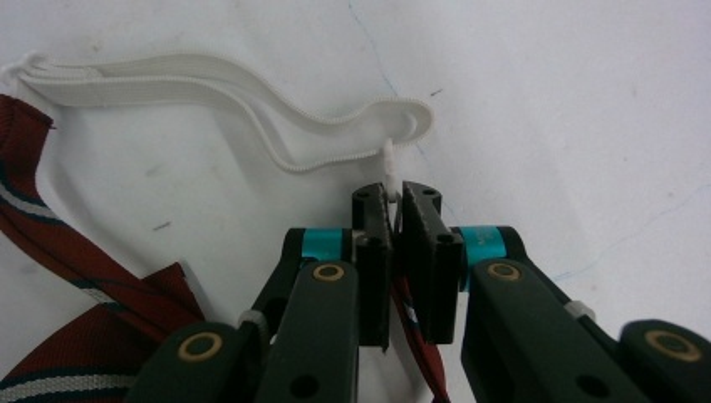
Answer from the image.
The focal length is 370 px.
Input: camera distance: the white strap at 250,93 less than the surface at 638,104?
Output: yes
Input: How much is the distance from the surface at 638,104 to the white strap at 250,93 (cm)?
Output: Best guess: 13.3cm.
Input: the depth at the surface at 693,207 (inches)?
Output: Its depth is about 5.3in.
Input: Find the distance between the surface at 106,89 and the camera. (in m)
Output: Estimated at 0.094m.
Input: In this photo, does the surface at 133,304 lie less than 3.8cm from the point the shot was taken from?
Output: no
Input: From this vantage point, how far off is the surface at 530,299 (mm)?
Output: The camera is 61mm from the surface at 530,299.
